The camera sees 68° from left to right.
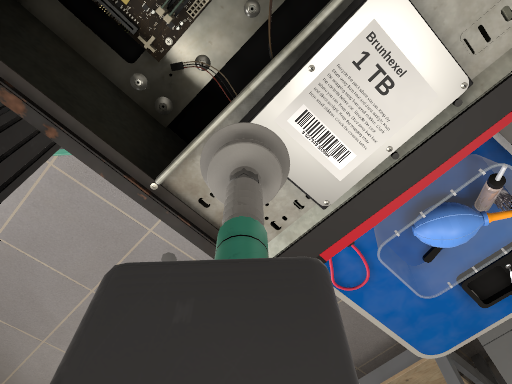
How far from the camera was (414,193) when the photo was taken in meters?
0.334

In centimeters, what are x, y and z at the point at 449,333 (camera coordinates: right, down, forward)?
(34.8, 25.4, 68.3)

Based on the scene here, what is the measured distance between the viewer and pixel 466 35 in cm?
28.2

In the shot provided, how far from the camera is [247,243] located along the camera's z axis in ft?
0.392

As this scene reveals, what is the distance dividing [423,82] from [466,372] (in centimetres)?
161.3

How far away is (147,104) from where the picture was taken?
0.452 metres

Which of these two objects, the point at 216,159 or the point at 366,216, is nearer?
the point at 216,159

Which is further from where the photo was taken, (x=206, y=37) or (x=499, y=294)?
(x=499, y=294)

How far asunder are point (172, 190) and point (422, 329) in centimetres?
55.7

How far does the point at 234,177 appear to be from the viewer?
168 mm

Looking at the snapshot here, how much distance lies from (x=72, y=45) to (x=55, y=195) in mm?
1039

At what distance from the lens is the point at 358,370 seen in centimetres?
182.7

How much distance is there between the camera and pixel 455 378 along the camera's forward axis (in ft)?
4.281

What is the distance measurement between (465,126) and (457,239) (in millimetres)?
246

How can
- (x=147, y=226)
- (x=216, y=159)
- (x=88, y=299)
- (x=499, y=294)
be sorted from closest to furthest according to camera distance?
(x=216, y=159) < (x=499, y=294) < (x=147, y=226) < (x=88, y=299)

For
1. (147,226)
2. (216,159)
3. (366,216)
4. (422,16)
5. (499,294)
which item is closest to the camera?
(216,159)

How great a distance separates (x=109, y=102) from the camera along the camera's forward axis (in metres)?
0.404

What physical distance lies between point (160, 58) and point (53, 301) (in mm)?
1475

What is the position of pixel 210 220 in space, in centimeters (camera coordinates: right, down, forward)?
(-4.3, 2.7, 35.6)

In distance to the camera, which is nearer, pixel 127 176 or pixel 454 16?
pixel 454 16

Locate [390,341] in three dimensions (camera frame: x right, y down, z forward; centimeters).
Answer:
(61.3, 68.1, 173.2)

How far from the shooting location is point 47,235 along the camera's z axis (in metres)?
1.397

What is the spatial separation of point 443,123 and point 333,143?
3.72 inches
